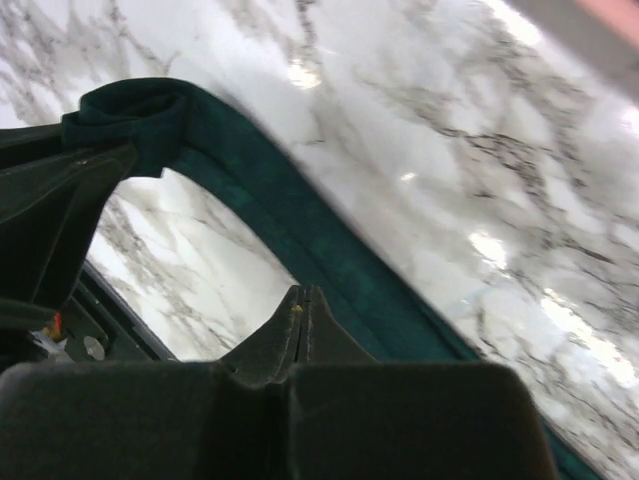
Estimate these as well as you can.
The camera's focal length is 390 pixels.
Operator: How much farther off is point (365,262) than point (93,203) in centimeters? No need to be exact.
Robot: 5
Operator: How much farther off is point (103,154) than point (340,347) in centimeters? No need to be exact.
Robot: 7
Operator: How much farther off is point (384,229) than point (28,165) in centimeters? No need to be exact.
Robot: 7
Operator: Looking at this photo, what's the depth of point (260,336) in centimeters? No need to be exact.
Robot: 9
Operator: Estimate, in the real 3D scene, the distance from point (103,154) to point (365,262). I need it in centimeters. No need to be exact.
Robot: 13
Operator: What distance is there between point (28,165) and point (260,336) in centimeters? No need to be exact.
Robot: 11
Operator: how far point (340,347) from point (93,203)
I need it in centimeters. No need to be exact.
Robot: 14
